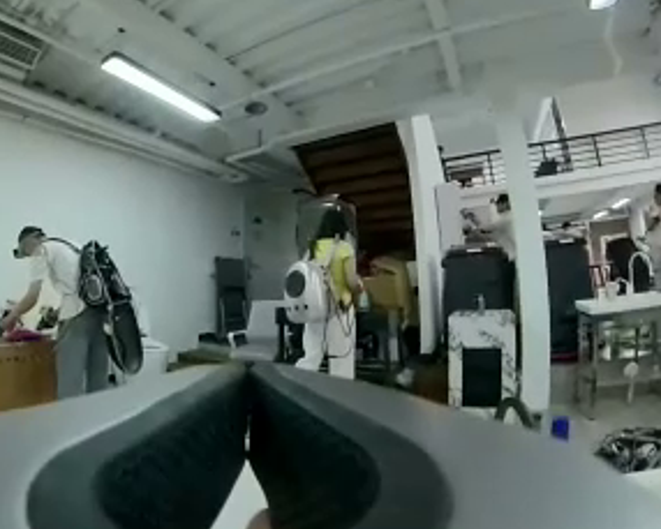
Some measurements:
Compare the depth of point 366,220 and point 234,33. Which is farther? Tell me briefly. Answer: Point 366,220 is further away.
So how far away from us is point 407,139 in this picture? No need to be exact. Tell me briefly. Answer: About 11 feet.
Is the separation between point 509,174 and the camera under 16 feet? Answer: yep
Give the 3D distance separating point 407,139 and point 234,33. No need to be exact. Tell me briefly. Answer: That's roughly 7 feet.
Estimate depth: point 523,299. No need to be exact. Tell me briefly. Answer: It's about 9 feet away.
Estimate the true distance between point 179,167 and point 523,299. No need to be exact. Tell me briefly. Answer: Just about 13 feet.
